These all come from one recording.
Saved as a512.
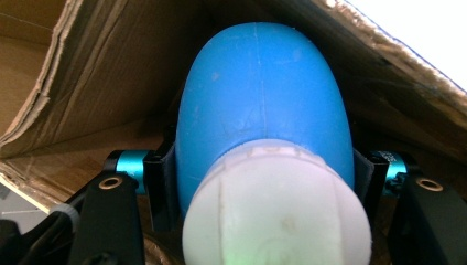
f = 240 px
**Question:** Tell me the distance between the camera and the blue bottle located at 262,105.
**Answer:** 7.5 centimeters.

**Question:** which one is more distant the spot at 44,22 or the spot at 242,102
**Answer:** The spot at 44,22.

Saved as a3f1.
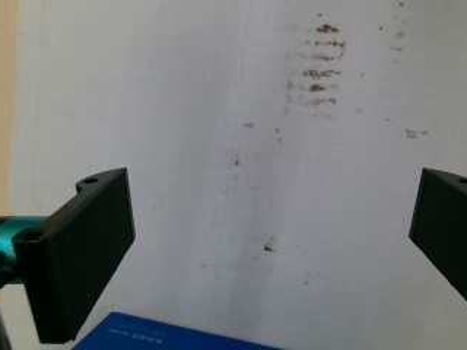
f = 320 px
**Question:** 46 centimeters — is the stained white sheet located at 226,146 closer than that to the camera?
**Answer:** Yes.

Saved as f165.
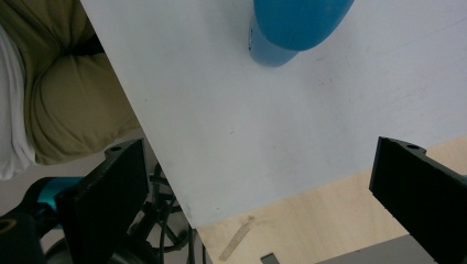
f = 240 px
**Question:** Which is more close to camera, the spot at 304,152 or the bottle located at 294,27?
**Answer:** The bottle located at 294,27.

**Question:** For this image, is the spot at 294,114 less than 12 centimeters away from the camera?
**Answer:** No.

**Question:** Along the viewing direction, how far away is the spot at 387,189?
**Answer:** 8.9 centimeters.

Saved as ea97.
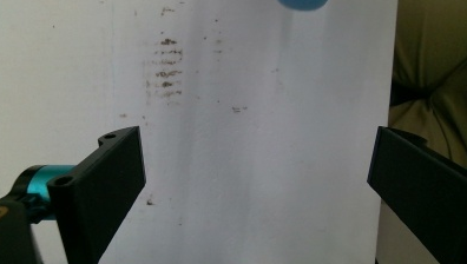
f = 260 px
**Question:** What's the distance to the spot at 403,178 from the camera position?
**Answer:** 8.5 centimeters.

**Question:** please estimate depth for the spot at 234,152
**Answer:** 28.3 centimeters.

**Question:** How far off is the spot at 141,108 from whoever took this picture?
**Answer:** 28.3 centimeters.

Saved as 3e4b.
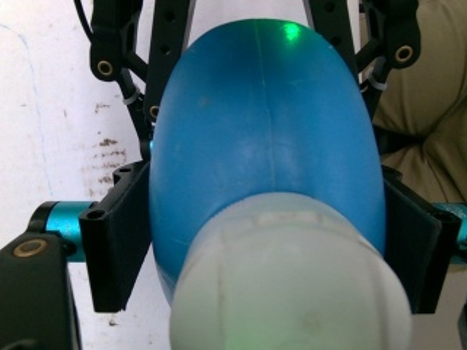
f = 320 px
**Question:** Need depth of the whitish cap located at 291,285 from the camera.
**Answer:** 4.9 centimeters.

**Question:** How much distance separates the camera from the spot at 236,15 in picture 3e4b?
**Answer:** 28.4 centimeters.

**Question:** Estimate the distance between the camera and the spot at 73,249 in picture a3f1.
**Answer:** 7.2 centimeters.

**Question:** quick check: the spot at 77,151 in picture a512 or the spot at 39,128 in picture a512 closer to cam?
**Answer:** The spot at 39,128 in picture a512.

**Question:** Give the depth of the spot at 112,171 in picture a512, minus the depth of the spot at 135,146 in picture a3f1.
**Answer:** -19.5 centimeters.

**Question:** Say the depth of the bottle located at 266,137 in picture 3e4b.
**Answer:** 7.1 centimeters.

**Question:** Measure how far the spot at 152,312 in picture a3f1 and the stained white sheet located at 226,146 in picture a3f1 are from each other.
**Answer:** 16.4 centimeters.

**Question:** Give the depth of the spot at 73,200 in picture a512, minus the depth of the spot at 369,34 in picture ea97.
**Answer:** -19.8 centimeters.

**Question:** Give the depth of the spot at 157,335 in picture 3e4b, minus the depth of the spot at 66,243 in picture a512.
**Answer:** 25.1 centimeters.

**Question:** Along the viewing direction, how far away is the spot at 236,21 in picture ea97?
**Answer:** 27.1 centimeters.

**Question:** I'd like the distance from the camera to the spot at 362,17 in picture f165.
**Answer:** 25.6 centimeters.

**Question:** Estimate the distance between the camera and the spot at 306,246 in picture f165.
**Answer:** 31.2 centimeters.

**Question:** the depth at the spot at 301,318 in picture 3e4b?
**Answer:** 4.7 centimeters.

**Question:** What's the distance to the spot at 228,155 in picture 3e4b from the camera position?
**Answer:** 7.1 centimeters.

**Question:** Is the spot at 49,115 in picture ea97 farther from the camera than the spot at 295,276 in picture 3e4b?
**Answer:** Yes.

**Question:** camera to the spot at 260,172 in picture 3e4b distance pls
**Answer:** 7.0 centimeters.

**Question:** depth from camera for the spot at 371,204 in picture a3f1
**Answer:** 24.8 centimeters.

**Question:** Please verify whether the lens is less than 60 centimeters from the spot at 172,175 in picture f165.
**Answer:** Yes.

